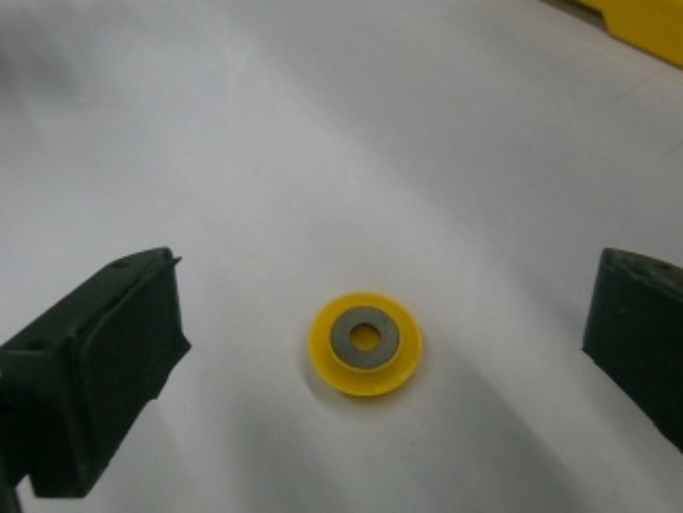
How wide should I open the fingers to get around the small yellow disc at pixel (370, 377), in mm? 28 mm
